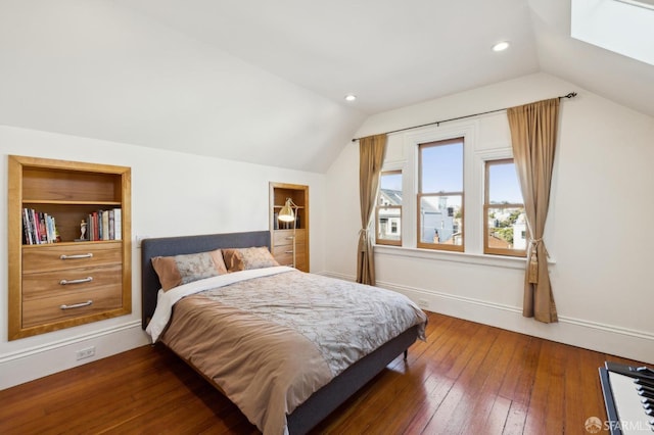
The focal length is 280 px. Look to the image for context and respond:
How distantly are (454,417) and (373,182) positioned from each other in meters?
3.16

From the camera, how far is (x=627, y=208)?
262 centimetres

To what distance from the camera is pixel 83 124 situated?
8.30 feet

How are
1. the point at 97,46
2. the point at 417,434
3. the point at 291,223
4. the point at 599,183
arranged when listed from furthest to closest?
the point at 291,223, the point at 599,183, the point at 97,46, the point at 417,434

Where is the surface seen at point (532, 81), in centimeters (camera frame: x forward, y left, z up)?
(310, -231, 153)

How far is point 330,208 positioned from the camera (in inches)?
203

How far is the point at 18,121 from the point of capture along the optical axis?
2.29 m

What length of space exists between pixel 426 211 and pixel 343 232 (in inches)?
59.4

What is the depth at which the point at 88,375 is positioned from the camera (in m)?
2.41

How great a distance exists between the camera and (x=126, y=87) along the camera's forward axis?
2457 millimetres

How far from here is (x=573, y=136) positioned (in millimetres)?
2859

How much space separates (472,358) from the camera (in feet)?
8.69

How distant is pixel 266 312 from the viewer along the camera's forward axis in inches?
84.0

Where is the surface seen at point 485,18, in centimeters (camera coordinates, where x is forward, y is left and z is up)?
(220, -126, 158)

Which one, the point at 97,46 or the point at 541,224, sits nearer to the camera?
the point at 97,46

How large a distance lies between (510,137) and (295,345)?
10.8 feet

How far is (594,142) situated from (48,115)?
16.6 feet

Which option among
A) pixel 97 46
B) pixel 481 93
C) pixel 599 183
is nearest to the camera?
pixel 97 46

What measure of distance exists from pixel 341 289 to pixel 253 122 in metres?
2.31

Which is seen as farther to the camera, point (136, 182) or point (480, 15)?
point (136, 182)

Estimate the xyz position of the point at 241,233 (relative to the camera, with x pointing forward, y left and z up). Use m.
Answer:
(3.90, 1.21, -0.22)

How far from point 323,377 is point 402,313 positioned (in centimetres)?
103

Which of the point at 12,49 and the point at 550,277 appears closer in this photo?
the point at 12,49
